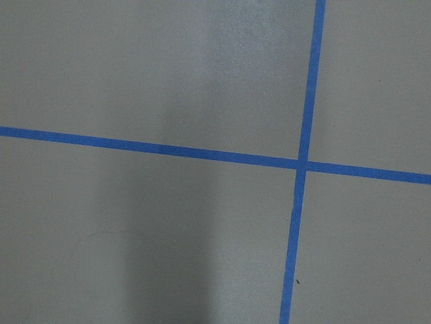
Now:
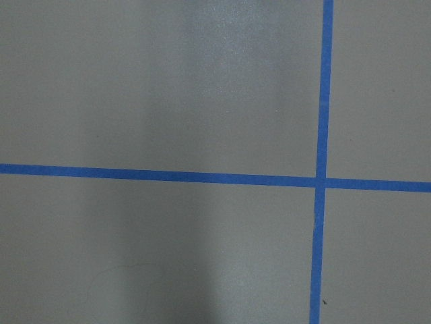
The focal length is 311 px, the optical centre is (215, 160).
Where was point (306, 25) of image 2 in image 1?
[298, 13]
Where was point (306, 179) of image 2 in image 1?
[289, 160]
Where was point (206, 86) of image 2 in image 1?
[199, 64]
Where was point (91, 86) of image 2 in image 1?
[89, 57]
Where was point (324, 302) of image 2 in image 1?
[298, 282]
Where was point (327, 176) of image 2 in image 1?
[309, 159]
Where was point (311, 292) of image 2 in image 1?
[285, 271]
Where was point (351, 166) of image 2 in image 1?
[333, 151]
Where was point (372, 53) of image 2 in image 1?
[361, 44]
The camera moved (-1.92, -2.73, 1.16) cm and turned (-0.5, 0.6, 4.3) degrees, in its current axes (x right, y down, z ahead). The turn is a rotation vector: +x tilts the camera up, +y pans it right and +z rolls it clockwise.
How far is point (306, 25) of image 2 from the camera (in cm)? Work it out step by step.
In image 1: (298, 13)
Lens distortion: small
Without the rotation = (298, 13) rotated by (0.5, -0.6, -4.3) degrees = (284, 4)
Shift in x = 284 − 306 = -22 px
Pixels from centre = 284 − 215 = 69 px
Depth = (focal length × move right − pixels from centre × move ahead) / shift = (311 × (-1.92) − 69 × 1.16) / (-22) = (-597.12 − 80.04) / (-22) = -677.16 / (-22) = 30.8 cm
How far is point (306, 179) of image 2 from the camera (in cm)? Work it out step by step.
In image 1: (289, 160)
Lens distortion: small
Without the rotation = (289, 160) rotated by (0.5, -0.6, -4.3) degrees = (285, 152)
Shift in y = 152 − 179 = -27 px
Pixels from centre = 152 − 160 = -8 px
Depth = (focal length × move down − pixels from centre × move ahead) / shift = (311 × (-2.73) − (-8) × 1.16) / (-27) = (-849.03 − (-9.28)) / (-27) = -839.75 / (-27) = 31.1 cm
